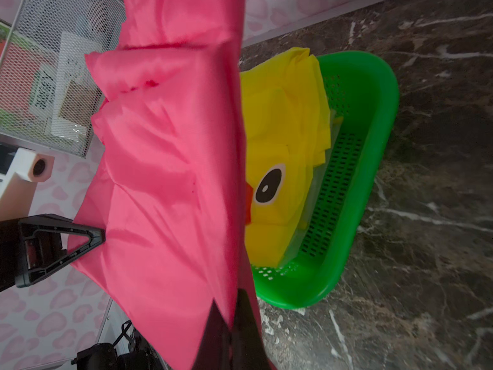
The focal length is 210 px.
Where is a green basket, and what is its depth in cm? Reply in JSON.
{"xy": [361, 84], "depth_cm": 23.7}
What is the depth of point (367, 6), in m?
0.336
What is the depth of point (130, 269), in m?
0.196
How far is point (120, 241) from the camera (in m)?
0.212
